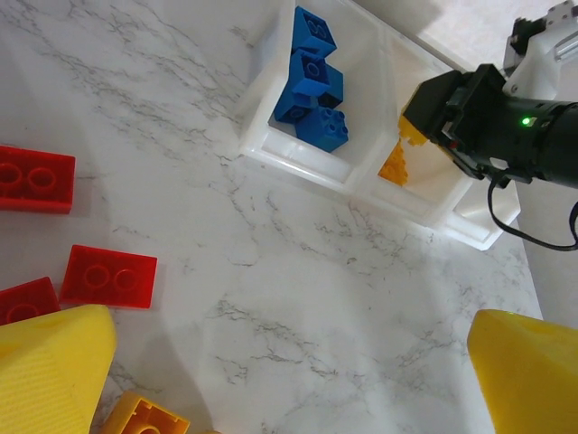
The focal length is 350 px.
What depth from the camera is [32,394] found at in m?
0.064

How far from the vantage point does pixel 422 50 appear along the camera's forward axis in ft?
1.965

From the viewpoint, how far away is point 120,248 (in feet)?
0.768

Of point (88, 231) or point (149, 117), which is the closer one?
point (88, 231)

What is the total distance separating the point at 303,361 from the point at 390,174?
8.97 inches

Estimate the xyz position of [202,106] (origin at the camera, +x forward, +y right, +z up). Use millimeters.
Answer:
(306, -74, 95)

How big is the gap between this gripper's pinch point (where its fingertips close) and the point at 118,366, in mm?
170

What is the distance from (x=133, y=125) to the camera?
26.5 cm

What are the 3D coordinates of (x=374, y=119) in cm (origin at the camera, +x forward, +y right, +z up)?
(32.9, 8.1, 8.9)

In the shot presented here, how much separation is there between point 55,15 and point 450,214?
1.338 ft

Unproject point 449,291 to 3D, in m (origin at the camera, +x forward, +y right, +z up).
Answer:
(0.434, 0.200, -0.094)

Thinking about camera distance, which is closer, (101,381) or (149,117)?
(101,381)

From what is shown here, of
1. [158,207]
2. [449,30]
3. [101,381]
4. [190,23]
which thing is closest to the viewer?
[101,381]

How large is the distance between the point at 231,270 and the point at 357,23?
0.906ft

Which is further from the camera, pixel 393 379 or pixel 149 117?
pixel 393 379

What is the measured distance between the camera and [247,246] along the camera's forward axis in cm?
29.0

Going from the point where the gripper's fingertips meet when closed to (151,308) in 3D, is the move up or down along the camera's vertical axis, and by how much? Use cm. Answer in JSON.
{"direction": "down", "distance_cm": 3.2}

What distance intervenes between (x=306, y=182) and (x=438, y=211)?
154mm

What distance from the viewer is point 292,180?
34.0 centimetres

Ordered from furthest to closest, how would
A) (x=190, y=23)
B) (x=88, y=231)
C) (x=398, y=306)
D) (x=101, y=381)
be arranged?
(x=398, y=306) > (x=190, y=23) > (x=88, y=231) > (x=101, y=381)

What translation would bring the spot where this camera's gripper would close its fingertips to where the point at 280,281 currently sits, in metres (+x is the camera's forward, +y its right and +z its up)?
(0.203, -0.007, -0.026)

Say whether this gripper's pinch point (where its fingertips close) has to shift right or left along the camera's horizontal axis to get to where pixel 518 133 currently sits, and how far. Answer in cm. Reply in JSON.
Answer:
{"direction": "right", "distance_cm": 16.7}

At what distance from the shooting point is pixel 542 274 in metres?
0.616

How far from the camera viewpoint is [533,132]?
24.5 centimetres

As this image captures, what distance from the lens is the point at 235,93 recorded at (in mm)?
331

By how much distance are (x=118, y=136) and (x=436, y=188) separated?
323 millimetres

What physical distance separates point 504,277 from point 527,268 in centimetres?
9.4
